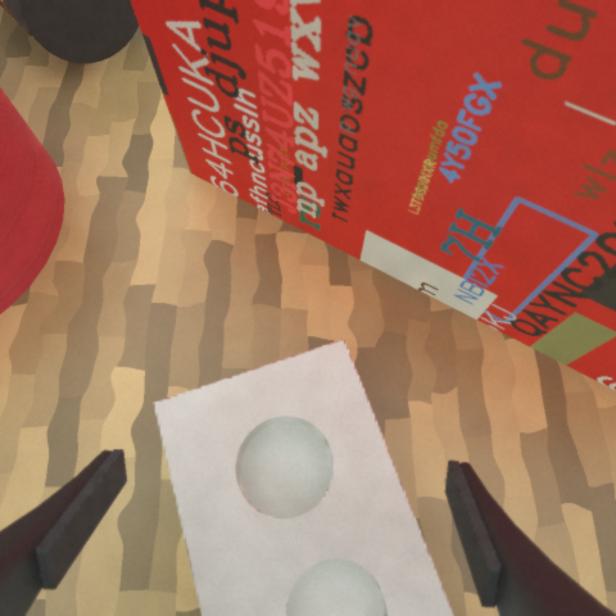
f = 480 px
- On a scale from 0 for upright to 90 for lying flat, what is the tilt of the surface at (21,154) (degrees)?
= 0
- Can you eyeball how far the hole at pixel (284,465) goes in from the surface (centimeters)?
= 1.0
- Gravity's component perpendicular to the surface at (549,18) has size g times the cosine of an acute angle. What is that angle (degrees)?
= 90
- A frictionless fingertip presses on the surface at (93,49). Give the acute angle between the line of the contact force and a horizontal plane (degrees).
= 0
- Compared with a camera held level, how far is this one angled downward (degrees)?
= 67
